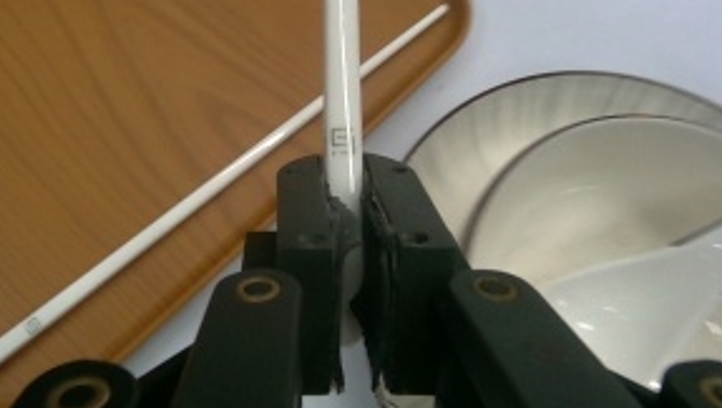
Going straight from the bowl at <622, 200> to the point at <640, 298> covers 3.5 cm.
The point at <144, 180> sits 21.1 cm from the camera.
For the point at <383, 331> versus the bowl at <622, 200>, closer to the camera is the point at <383, 331>.
